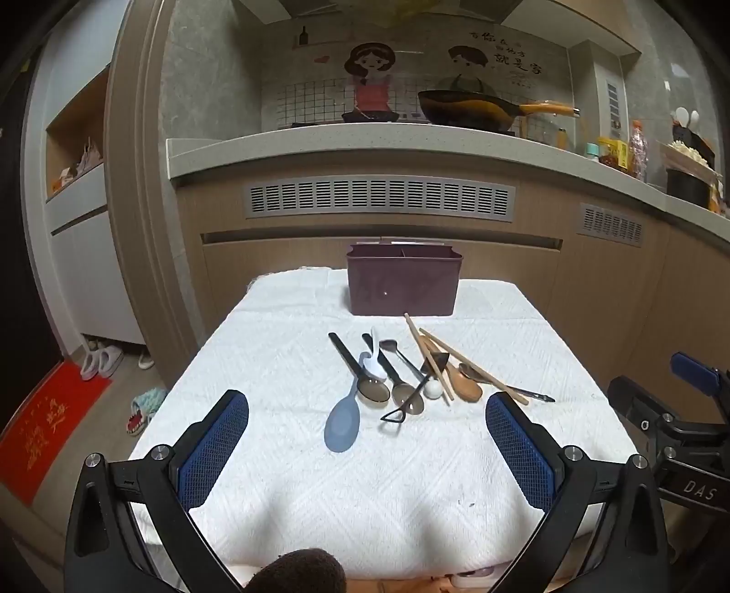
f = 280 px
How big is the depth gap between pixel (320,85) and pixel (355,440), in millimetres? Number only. 592
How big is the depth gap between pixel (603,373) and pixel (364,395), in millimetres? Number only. 415
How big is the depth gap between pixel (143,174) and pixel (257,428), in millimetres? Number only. 142
